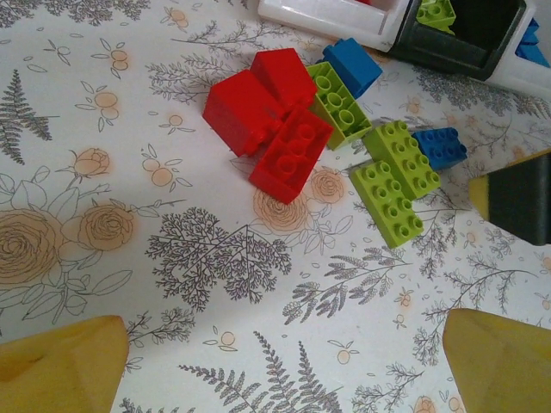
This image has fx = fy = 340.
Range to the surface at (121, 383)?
The depth is 16.0cm.
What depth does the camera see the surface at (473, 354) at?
8.1cm or so.
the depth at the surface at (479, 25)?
It's 33.5cm away.
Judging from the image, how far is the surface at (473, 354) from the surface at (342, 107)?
It's about 21.6cm.
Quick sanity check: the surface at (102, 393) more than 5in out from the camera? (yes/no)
No
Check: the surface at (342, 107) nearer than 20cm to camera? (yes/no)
No
